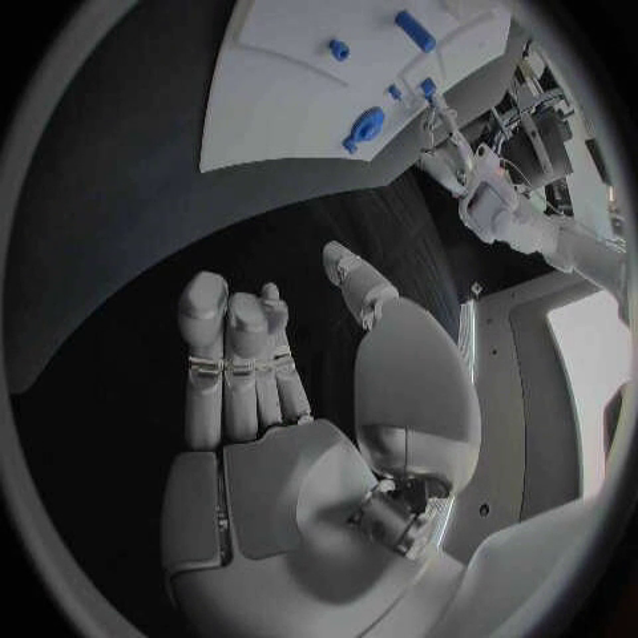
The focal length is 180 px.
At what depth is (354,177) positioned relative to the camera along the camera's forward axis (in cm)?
44.2

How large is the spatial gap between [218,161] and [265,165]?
0.269 ft

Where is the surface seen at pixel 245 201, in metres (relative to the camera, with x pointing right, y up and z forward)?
(-0.113, 0.153, 0.254)

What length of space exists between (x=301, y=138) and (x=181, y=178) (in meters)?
0.151

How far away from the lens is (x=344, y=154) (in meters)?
0.285

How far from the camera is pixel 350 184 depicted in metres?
0.476

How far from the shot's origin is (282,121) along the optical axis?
0.482 feet

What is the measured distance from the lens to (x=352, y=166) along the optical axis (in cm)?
37.1

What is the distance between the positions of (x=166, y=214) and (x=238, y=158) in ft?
0.332

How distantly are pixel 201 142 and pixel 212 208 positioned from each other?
10.3cm

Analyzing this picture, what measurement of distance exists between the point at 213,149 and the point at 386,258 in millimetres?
1286

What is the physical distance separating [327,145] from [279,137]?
3.93 inches

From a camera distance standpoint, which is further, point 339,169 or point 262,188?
point 339,169

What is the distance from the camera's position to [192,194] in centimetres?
16.4

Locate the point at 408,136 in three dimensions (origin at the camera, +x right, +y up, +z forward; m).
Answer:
(0.243, 0.378, 0.331)

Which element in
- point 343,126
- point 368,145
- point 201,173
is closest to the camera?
point 201,173

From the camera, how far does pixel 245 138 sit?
0.463 feet

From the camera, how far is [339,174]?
378mm

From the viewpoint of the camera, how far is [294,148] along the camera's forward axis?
7.85 inches

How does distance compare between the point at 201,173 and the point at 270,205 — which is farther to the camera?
the point at 270,205

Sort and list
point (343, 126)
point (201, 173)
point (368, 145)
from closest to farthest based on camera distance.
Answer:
point (201, 173), point (343, 126), point (368, 145)

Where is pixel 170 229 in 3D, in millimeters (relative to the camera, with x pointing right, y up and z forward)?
(-190, 95, 179)

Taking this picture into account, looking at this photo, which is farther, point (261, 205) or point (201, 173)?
point (261, 205)
